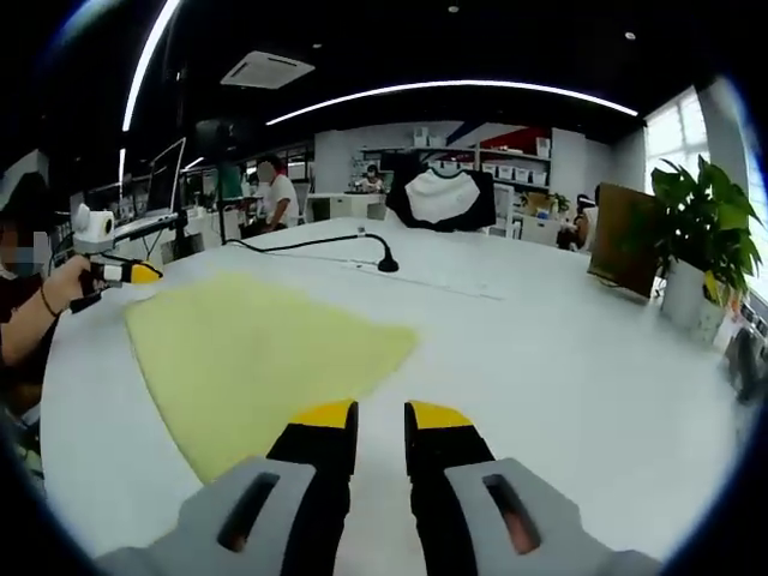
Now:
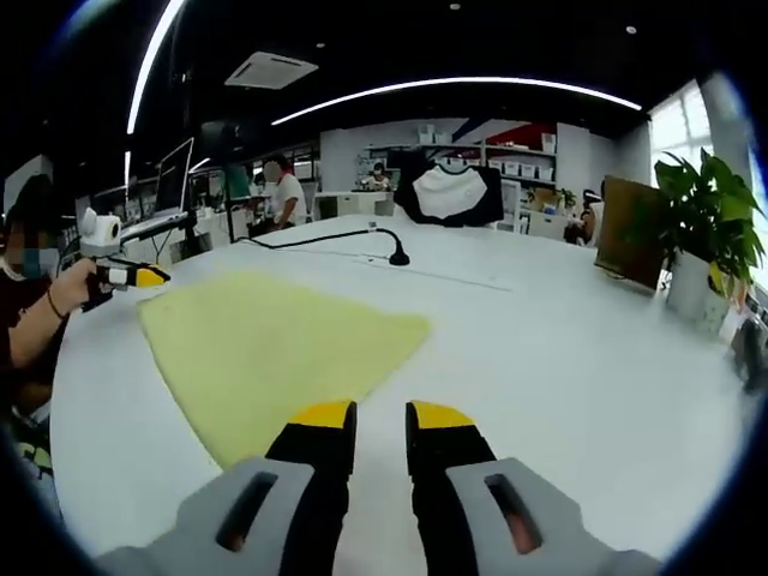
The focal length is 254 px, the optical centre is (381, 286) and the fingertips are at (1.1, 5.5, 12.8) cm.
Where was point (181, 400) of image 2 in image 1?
[164, 408]
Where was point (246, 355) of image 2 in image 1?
[232, 363]
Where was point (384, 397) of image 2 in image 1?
[377, 403]
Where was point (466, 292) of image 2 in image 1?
[456, 300]
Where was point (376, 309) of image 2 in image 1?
[363, 317]
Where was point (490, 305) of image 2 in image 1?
[480, 314]
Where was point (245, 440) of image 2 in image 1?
[228, 451]
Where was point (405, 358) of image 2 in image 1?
[392, 369]
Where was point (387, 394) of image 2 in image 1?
[375, 403]
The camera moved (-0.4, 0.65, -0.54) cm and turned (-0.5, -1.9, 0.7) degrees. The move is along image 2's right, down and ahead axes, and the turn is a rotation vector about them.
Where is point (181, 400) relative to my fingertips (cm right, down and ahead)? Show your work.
Match in image 1: (164, 408)
Lens distortion: too large to triangulate
Depth by eye ≈ 14.2 cm
Right of the camera ≈ -16.3 cm
Down from the camera ≈ 9.2 cm
Offset = (right, down, depth) - fingertips = (-16.3, 9.2, 14.2) - (1.1, 5.5, 12.8) = (-17.4, 3.7, 1.4) cm
Would closing now pinch that exact spot? no
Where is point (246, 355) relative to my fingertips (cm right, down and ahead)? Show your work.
Match in image 1: (232, 363)
Lens distortion: too large to triangulate
Depth by eye ≈ 20.7 cm
Right of the camera ≈ -12.7 cm
Down from the camera ≈ 6.5 cm
Offset = (right, down, depth) - fingertips = (-12.7, 6.5, 20.7) - (1.1, 5.5, 12.8) = (-13.8, 1.0, 7.9) cm
Would closing now pinch that exact spot? no
